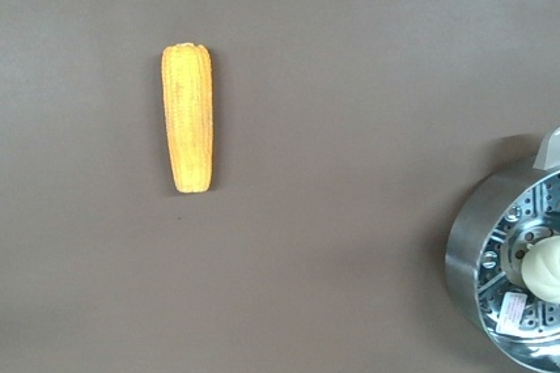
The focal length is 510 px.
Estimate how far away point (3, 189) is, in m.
0.573
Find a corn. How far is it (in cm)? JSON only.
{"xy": [186, 63], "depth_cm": 50.6}
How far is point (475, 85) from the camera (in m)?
0.563
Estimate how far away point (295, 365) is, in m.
0.636
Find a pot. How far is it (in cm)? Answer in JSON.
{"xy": [550, 240], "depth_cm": 54.0}
